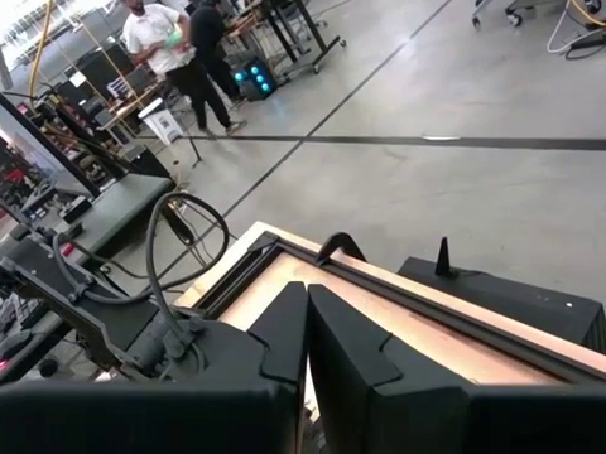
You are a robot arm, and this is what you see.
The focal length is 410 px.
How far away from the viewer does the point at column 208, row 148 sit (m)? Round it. 4.84 meters
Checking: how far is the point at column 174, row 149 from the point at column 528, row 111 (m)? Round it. 4.27 meters
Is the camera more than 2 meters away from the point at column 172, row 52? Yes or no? yes
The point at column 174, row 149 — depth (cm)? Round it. 538 centimeters
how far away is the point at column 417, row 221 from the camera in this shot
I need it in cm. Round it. 207 centimeters
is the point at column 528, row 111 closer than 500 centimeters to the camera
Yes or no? yes
